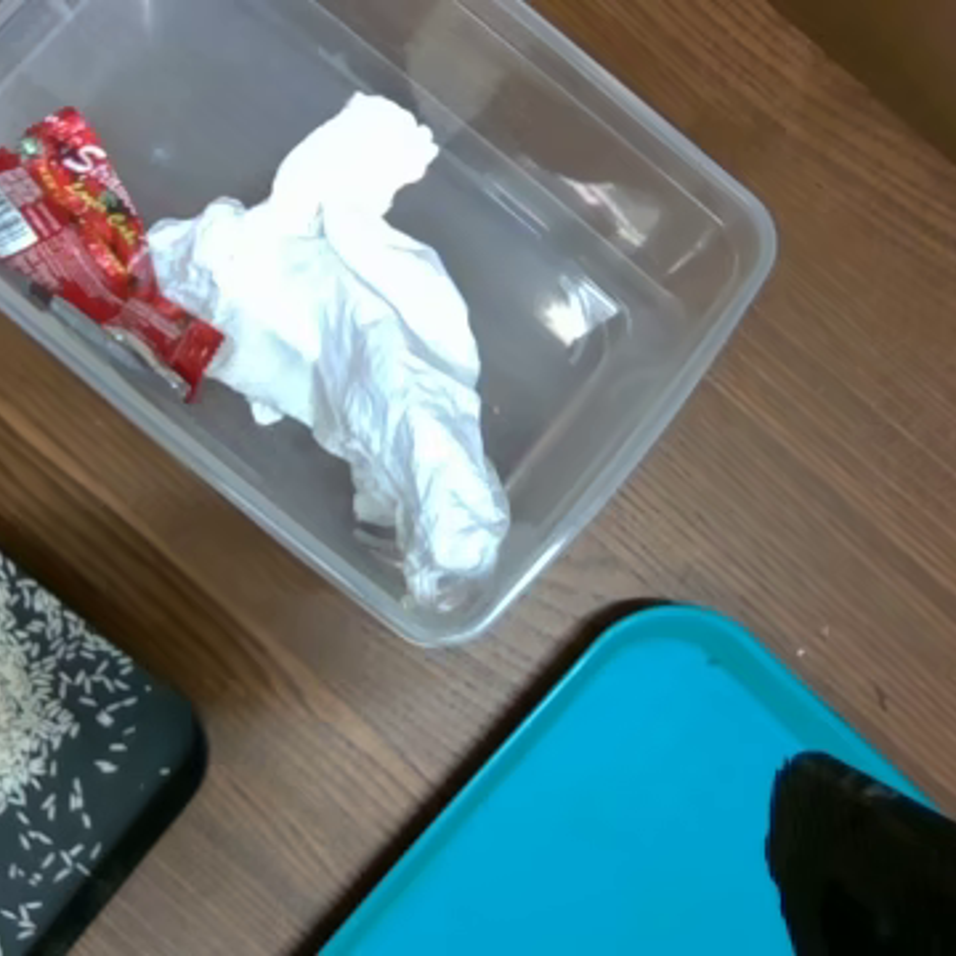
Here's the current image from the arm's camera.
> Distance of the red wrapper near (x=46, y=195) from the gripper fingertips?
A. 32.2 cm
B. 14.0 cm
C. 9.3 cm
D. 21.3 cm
A.
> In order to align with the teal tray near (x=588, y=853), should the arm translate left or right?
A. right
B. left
A.
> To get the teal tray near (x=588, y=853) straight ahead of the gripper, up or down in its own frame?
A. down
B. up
A.
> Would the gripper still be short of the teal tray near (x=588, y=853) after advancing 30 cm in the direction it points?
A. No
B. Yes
A.
